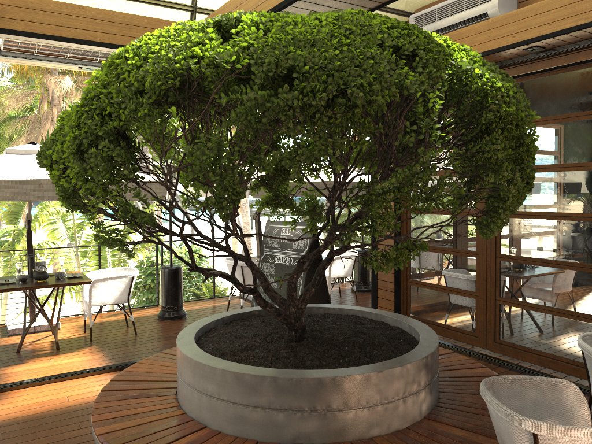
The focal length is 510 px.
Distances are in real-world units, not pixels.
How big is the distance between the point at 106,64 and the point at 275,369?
1.64 m

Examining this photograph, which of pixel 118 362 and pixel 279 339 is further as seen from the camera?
pixel 118 362

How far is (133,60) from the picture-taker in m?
2.17

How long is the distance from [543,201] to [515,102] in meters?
3.07

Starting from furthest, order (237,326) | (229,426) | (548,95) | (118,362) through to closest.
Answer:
(118,362)
(548,95)
(237,326)
(229,426)

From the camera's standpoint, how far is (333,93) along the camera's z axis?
180 centimetres

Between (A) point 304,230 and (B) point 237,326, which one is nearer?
(B) point 237,326

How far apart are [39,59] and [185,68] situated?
336 centimetres

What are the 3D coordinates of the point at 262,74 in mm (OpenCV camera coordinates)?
(-120, -489, 1826)

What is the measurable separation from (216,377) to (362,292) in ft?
20.8

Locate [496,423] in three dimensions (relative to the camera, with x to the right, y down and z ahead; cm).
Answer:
(93, 98, 238)

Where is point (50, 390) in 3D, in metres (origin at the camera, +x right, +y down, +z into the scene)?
(-2.17, 1.57, 4.52)

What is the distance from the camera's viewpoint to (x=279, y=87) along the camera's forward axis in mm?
1894

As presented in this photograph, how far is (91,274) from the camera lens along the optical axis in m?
6.43

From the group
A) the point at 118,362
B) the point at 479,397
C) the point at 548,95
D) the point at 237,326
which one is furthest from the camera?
the point at 118,362

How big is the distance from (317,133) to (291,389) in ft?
4.26

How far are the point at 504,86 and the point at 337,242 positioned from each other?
3.30ft

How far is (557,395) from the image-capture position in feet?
8.66

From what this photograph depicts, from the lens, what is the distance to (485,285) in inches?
215

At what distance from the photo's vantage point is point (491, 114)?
82.1 inches

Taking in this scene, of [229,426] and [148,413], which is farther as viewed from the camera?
[148,413]

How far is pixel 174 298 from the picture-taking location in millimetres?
6992

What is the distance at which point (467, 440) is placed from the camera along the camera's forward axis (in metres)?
2.49
